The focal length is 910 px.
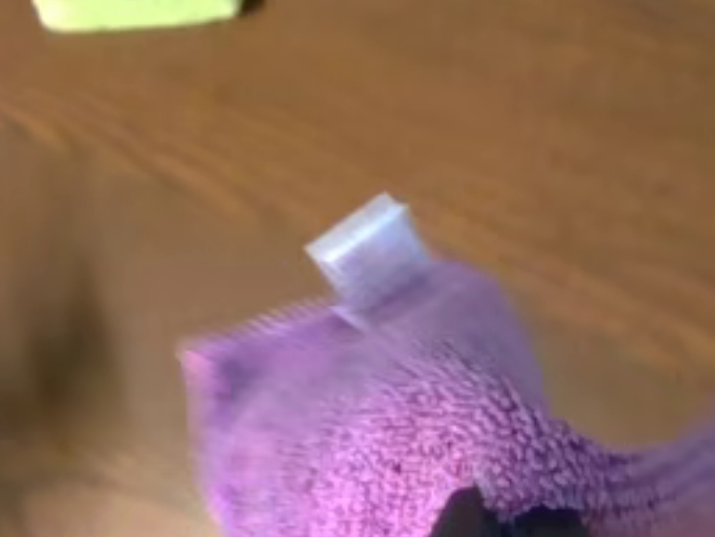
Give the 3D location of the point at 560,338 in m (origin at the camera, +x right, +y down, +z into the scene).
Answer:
(0.117, 0.040, 0.510)

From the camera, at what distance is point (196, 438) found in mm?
577

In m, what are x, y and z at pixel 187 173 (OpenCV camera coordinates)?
(-0.110, -0.064, 0.624)

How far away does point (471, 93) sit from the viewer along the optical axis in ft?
1.853

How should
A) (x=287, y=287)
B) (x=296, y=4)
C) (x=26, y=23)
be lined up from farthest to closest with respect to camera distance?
1. (x=26, y=23)
2. (x=296, y=4)
3. (x=287, y=287)

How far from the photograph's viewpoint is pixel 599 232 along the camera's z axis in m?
0.516

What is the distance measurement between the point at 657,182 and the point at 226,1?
12.04 inches

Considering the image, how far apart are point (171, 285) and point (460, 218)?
0.195 m

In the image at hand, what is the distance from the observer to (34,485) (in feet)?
1.997

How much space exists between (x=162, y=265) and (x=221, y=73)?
0.137 metres

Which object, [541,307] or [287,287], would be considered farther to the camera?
[287,287]

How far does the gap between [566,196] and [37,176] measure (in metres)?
0.372

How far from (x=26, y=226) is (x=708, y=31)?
1.552ft

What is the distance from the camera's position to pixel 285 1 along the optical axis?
0.630 m

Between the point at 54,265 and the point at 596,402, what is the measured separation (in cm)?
37.4

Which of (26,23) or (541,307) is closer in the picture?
(541,307)

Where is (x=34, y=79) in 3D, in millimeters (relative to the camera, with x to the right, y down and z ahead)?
(-231, -138, 689)

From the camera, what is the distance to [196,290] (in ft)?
1.972

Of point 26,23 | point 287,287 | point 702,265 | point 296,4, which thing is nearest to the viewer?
point 702,265

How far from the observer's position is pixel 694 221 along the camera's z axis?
0.498 metres

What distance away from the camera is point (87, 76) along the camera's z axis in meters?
0.672

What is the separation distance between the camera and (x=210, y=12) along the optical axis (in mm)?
615

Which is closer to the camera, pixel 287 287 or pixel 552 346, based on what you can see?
pixel 552 346
